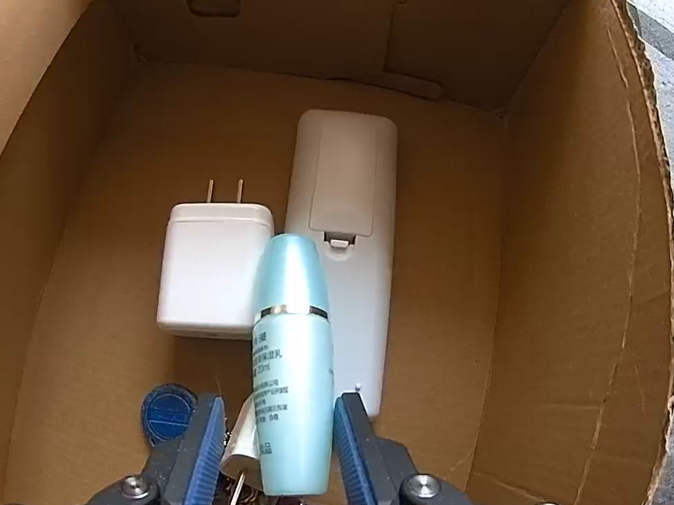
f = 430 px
Question: How far should the small white plug at (x=240, y=439) move left/right, up/down and forward/back, in the camera's frame, to reach where the charger at (x=212, y=272) is? I need it in mm. No need to be exact.
Answer: left: 12mm, up: 56mm, forward: 23mm

Question: To get to the small white plug, must the box at (x=567, y=265) move right or left in the picture?
Answer: left

Question: The gripper's maximum opening is 10mm. Is the bottle too wide to go between the fingers? Answer yes or no.
Answer: yes

Question: Regarding the picture, is the charger down or up from the bottle?
Answer: up

Question: Which direction, right or left, would a robot push the box at (x=567, y=265) to get it to the remote?
Answer: left

Question: If someone slid the box at (x=567, y=265) over to the small white plug, would it travel up or down in the frame?
Answer: down

Question: Where the box at (x=567, y=265) is the reference, is the bottle right or left of it in the photo?
Answer: left

